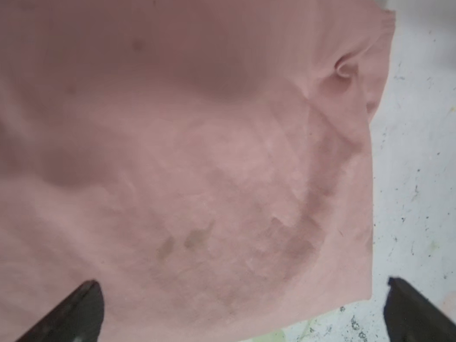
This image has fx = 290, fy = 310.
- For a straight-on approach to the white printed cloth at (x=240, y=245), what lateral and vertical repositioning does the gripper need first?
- There isn't a white printed cloth in this view.
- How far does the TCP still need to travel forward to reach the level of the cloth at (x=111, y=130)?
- Still 2 in.
